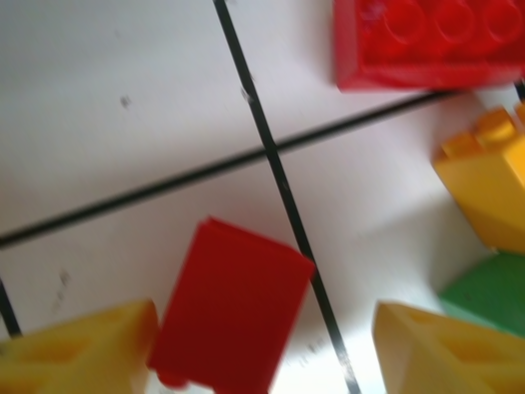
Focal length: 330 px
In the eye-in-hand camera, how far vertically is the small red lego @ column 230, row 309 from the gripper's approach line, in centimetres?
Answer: 1.1 up
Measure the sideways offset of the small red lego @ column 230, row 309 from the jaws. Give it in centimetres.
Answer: 0.9 left
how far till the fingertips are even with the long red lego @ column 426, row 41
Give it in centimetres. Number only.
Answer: 3.8
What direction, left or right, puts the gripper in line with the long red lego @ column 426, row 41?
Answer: right
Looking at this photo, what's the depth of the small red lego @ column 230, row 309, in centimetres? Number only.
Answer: 8.1
